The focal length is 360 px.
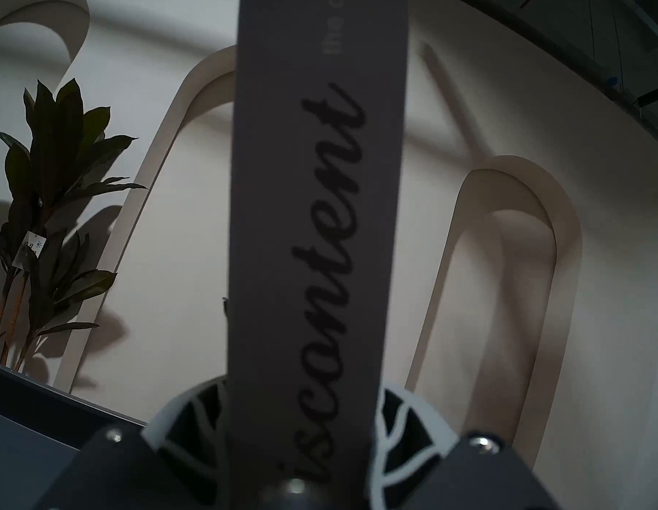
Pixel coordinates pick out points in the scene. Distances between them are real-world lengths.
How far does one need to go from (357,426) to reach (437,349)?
68.96 inches

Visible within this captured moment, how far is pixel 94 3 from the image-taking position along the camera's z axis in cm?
134.7

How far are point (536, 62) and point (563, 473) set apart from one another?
2214 mm

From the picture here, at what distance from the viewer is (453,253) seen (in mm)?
1793

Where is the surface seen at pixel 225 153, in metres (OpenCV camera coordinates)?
(-0.469, -0.467, 1.587)

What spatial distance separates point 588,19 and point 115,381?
16.831 ft

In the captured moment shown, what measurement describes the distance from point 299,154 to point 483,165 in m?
1.939

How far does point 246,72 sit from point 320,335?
0.051 m

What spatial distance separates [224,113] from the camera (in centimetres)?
161.4

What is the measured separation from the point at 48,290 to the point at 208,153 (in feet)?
2.865

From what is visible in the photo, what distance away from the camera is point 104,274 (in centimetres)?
113.3

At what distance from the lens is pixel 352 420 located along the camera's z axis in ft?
0.236

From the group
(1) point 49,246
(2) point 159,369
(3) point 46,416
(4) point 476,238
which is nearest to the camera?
(3) point 46,416

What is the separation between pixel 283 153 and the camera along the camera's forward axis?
0.064 m

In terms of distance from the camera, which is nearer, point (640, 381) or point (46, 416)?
point (46, 416)

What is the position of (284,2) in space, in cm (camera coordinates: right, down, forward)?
(-0.8, -4.6, 6.1)

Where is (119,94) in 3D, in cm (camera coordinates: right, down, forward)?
(-84.5, -66.6, 131.8)

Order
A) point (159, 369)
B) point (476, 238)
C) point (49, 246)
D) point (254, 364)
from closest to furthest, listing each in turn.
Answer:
point (254, 364) → point (49, 246) → point (159, 369) → point (476, 238)

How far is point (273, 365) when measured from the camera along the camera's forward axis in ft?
0.229

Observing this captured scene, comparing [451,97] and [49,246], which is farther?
[451,97]

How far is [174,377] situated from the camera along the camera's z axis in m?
1.386

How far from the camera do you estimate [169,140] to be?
1492 mm
